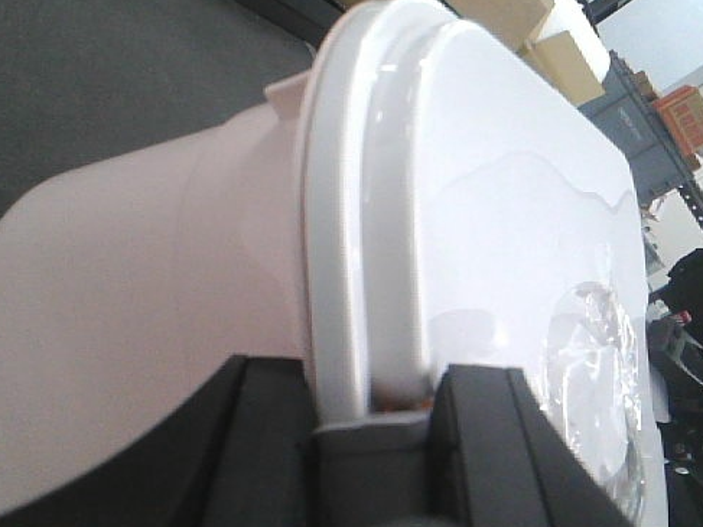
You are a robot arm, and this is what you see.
1. How far does the camera sit from the grey handle near (x=368, y=443)?
9.8 cm
2. Find which of pixel (x=559, y=109) and pixel (x=227, y=23) lies farther from the camera.
pixel (x=227, y=23)
3. Order pixel (x=468, y=311) and pixel (x=589, y=358) by distance to the camera: which is closest?
pixel (x=468, y=311)
4. What's the camera depth reading for pixel (x=10, y=384)?
17.2 cm
5. please estimate depth for pixel (x=210, y=314)
13.2 cm
6. How far away from the viewer does pixel (x=581, y=293) sit?
18.4 cm
7. How long would a straight line from pixel (x=468, y=311) to the grey handle near (x=368, y=443) be?
4.2 cm
